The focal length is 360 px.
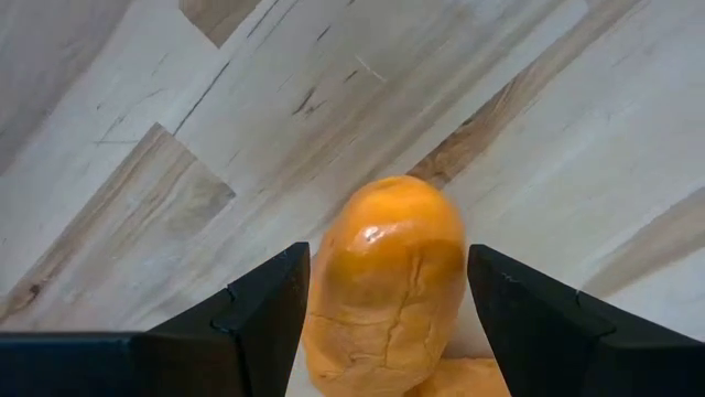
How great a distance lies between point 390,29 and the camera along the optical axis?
0.137 meters

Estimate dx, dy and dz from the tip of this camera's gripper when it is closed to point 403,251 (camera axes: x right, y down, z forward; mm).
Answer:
(5, -4, 2)

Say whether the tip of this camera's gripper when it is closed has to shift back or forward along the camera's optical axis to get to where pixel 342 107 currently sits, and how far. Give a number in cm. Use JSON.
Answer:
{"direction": "forward", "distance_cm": 3.6}

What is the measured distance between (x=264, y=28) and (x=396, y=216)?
3.49 inches

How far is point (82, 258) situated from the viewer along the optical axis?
16.6 cm

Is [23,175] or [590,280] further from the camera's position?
[590,280]

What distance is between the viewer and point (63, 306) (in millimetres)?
174

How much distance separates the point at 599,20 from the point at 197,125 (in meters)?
0.165

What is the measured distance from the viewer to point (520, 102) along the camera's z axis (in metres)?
0.146

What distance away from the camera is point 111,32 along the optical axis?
13.6 cm

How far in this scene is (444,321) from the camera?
125 mm

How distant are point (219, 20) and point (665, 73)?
178 mm

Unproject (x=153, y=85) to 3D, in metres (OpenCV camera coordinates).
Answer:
(-0.081, -0.047, 0.142)

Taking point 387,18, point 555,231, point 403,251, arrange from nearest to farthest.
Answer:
point 403,251
point 387,18
point 555,231

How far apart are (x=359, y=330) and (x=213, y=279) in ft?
0.283

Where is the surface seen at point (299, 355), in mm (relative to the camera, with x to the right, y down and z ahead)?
(-29, 80, 186)

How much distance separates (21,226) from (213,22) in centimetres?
12.8

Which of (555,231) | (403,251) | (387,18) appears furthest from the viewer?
(555,231)

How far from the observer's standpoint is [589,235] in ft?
0.542

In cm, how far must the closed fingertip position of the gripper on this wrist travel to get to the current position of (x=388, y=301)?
1.5

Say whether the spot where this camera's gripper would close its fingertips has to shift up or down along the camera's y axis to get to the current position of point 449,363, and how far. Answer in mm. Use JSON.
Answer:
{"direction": "down", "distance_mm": 58}

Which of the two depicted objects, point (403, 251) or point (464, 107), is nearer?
point (403, 251)

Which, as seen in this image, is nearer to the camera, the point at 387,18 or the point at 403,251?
the point at 403,251

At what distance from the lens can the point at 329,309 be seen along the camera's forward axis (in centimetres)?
12.1

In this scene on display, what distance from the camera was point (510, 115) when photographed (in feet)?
0.484

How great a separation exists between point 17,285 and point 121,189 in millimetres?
76

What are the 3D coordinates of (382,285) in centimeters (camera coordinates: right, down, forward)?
(0.9, 2.6, 11.5)
